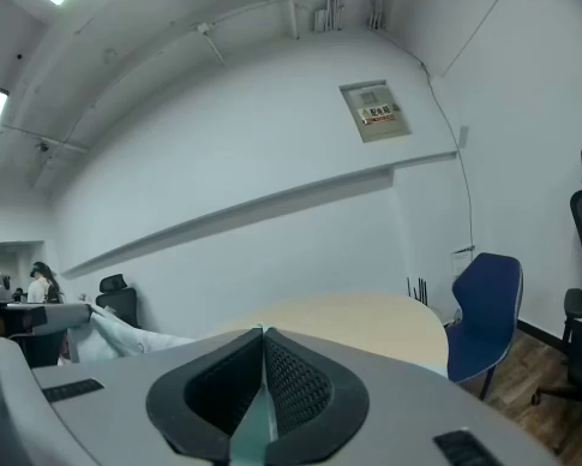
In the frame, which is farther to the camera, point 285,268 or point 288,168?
point 285,268

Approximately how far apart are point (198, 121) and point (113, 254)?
181.7cm

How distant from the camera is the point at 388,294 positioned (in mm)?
791

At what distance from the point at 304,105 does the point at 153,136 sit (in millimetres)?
1429

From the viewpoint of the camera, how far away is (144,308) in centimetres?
153.3

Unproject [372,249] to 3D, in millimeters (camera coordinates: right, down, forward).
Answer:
(639, 123, 1368)

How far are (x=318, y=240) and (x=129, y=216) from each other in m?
1.81

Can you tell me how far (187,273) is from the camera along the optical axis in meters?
1.48

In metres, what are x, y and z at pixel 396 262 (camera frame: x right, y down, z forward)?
(0.847, 0.229, 1.353)

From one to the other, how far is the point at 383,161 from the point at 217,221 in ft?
4.52

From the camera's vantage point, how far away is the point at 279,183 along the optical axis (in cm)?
126.6

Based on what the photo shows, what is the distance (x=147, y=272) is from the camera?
152.5cm

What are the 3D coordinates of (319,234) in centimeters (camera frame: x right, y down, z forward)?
(22.3, 1.4, 140.0)

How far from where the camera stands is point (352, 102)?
1.25 metres

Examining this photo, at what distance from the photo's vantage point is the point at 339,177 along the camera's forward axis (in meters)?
1.27

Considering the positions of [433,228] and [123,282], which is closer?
[433,228]

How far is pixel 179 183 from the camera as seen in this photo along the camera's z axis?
132.6cm

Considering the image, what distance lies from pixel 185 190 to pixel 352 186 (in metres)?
1.34

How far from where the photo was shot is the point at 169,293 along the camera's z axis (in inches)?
59.19

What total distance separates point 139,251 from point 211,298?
3.197ft
